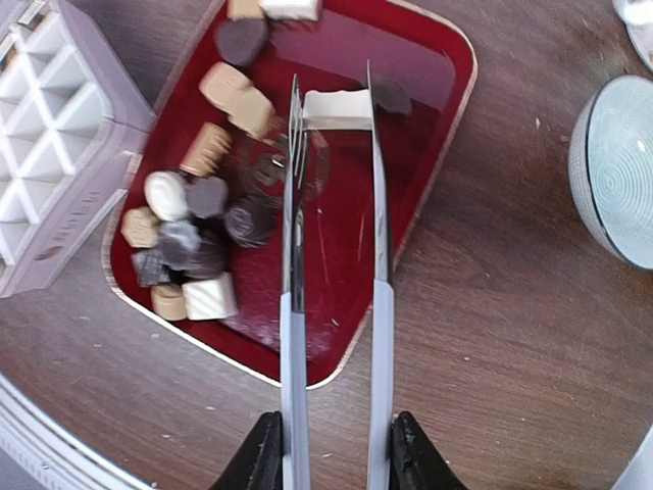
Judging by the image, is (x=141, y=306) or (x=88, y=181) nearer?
(x=88, y=181)

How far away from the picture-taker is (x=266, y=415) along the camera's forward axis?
0.284 ft

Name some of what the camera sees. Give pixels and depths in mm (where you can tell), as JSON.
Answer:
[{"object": "chocolate", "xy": [207, 195], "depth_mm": 188}, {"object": "white cube", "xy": [337, 109]}, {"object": "dark red tray", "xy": [437, 53], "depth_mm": 191}]

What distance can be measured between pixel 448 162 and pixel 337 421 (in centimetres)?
18.0

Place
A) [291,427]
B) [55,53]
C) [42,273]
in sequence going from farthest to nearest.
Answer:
[42,273] → [55,53] → [291,427]

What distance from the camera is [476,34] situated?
0.190 m

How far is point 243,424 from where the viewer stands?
0.705ft

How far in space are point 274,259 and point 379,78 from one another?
12.8 cm

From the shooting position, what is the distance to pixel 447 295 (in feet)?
0.662

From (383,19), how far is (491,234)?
0.152m

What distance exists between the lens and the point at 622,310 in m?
0.195

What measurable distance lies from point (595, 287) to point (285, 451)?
233 mm

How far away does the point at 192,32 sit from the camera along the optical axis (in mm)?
201

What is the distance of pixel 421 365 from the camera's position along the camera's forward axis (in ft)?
0.673

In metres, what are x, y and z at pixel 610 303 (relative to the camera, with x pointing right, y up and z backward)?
(0.206, -0.045, -0.195)

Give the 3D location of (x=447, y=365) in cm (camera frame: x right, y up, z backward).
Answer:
(7.4, -7.9, -20.4)

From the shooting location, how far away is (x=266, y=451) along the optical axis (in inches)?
2.74

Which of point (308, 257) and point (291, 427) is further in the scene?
point (308, 257)
